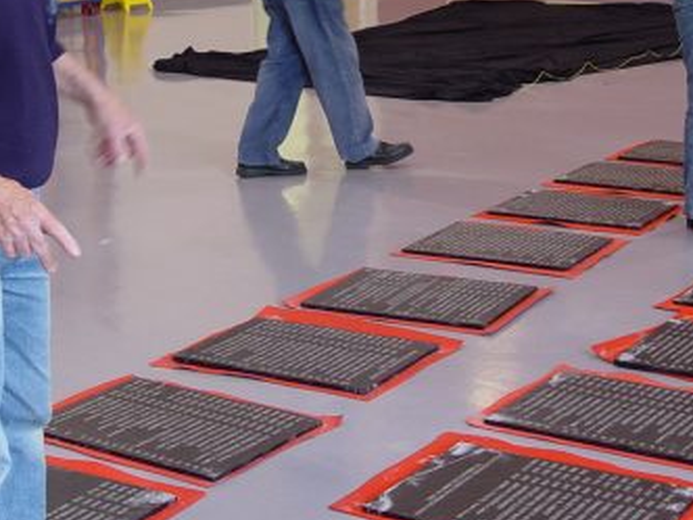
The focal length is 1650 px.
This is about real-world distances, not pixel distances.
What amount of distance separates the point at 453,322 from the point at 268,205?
5.48 ft

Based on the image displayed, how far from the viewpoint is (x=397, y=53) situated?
979cm

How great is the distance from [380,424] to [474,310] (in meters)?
0.90

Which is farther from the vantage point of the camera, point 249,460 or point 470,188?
point 470,188

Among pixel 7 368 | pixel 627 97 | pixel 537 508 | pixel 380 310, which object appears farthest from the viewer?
pixel 627 97

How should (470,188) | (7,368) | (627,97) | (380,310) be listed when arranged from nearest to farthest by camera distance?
(7,368), (380,310), (470,188), (627,97)

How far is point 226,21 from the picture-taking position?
39.2 ft

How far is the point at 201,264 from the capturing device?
5.38 m

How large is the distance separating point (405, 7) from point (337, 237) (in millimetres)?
7040

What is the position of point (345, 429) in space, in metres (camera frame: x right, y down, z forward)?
(0.00, 0.40, 3.89)

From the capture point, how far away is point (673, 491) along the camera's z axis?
345 centimetres

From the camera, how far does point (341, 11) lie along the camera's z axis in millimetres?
6460

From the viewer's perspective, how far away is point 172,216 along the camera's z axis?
6.02m

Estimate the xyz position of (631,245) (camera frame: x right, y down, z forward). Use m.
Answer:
(0.95, -0.05, 5.46)

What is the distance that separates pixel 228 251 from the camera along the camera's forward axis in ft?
18.1

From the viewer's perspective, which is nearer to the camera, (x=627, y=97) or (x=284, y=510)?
(x=284, y=510)

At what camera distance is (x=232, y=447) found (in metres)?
3.76

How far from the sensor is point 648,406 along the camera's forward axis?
13.0 feet

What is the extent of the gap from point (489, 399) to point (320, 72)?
265 centimetres

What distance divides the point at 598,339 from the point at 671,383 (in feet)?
1.31

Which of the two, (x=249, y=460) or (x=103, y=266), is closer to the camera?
(x=249, y=460)

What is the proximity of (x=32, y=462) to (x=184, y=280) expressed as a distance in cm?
247

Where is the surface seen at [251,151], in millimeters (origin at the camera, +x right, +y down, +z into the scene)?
(-381, -436, 6637)
